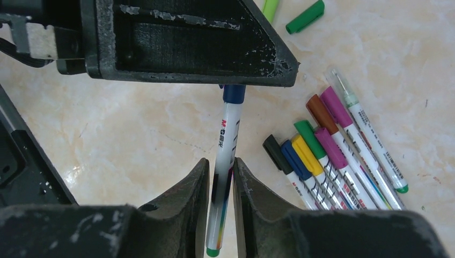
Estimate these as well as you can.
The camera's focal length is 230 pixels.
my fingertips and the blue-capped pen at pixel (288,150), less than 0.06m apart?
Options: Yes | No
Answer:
No
